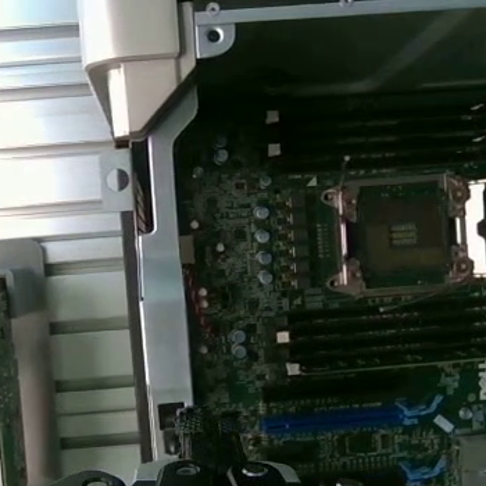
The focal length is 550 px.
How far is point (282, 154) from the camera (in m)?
0.345
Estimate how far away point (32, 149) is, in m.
0.367
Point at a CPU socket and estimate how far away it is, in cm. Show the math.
Position in the image: (399, 225)
Opposite edges: (339, 240), (464, 230)
Apparent size = sqrt((464 - 339)^2 + (240 - 230)^2) = 125 px
Actual size: about 8.1 cm
Depth = focal length * actual size / apparent size = 550 * 8.1 / 125 = 35.6 cm
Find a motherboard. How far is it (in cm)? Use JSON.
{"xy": [399, 264], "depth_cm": 35.2}
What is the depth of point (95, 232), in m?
0.369
